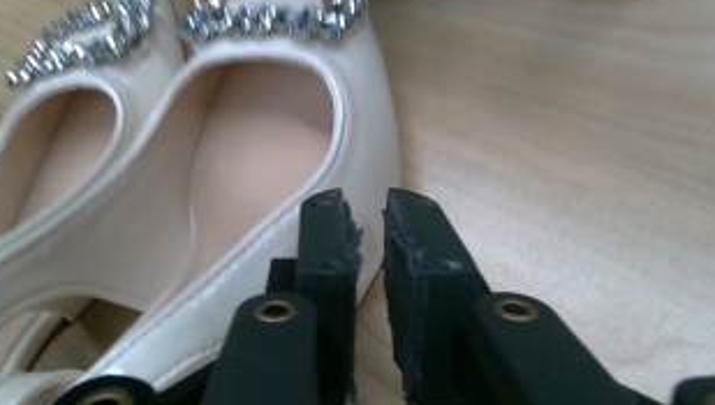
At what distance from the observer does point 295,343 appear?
6.4 cm

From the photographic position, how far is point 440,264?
7.8 cm

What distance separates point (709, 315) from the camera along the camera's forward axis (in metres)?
0.125

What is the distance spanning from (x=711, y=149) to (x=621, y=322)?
0.053 m

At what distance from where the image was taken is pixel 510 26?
6.77 inches

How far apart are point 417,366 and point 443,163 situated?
0.303 ft

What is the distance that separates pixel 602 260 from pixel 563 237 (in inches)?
0.44

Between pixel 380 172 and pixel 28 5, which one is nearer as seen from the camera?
pixel 380 172

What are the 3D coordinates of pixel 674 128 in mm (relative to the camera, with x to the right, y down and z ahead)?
(87, -20, 144)

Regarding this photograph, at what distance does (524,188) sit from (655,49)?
0.189ft

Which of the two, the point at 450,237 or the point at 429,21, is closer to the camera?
the point at 450,237

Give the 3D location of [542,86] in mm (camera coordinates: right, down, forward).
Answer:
(57, -36, 160)

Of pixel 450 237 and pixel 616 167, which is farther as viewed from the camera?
pixel 616 167

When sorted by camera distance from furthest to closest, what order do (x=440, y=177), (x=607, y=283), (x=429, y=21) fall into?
(x=429, y=21), (x=440, y=177), (x=607, y=283)

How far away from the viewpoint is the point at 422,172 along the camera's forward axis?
0.161 meters

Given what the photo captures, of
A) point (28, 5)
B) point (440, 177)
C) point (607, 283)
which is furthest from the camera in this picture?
point (28, 5)

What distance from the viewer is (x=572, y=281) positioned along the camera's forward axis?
0.136m

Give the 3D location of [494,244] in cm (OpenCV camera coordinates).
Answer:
(3.9, 1.2, 14.6)

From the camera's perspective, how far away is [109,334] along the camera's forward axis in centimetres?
17.3

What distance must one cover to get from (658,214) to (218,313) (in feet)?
0.377

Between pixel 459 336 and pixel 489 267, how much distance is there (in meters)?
0.072

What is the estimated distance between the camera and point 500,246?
145 millimetres

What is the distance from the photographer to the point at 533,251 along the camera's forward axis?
0.142 meters
